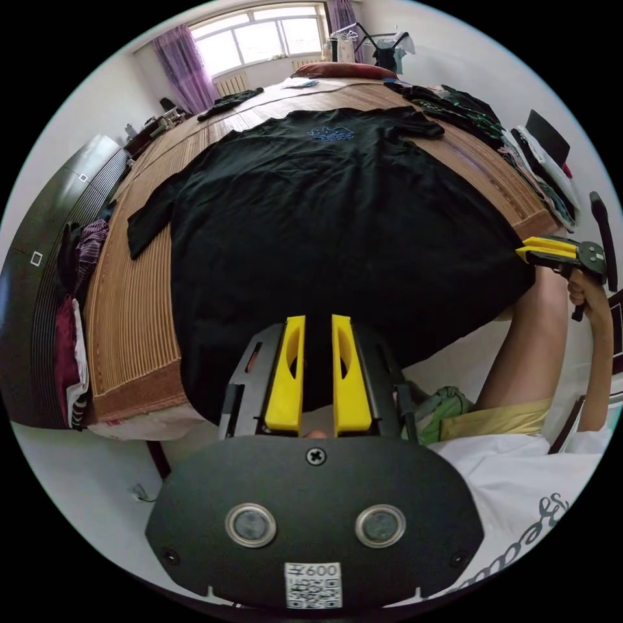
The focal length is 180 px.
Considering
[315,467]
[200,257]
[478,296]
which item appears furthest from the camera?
[200,257]

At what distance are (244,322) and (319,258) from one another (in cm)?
14.0

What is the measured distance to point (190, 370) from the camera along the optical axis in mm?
238

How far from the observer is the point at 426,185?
0.867ft

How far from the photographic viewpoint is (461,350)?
77.7cm

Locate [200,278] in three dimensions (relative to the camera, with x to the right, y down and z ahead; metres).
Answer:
(-0.200, -0.069, 0.277)

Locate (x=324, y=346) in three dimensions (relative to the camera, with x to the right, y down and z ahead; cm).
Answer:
(1.2, 3.7, 23.4)

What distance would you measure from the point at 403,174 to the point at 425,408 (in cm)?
57.2

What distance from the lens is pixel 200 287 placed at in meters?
0.27

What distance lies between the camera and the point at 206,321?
25.6 cm

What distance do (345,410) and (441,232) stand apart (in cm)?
32.4

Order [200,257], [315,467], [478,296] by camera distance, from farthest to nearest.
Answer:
[200,257]
[478,296]
[315,467]

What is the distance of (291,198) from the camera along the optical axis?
0.941ft

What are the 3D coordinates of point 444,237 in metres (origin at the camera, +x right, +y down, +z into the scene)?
(0.215, -0.133, 0.241)

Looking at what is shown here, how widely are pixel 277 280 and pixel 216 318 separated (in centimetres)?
11.1

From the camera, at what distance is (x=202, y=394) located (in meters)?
0.23

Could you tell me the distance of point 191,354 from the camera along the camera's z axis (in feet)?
0.80

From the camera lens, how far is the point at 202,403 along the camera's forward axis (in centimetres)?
23.2

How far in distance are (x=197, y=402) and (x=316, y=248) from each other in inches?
11.79

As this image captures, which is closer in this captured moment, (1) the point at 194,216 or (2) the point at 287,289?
(2) the point at 287,289

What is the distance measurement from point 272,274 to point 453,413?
550 mm

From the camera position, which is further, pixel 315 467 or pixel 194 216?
pixel 194 216

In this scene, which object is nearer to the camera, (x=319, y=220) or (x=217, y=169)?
(x=319, y=220)
